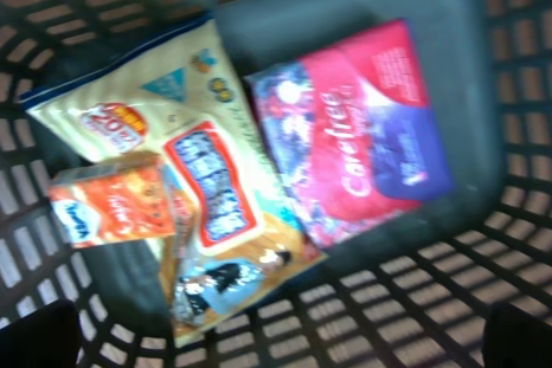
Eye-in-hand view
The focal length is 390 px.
**Hand placement for shoving the pink-and-purple soft packet at (352, 139) toward the gripper: left or right side of it, from the camera's view?**
right

**Which vertical rule-of-thirds line is the yellow printed foil bag at (160, 104) nearer to: right or left?**
left

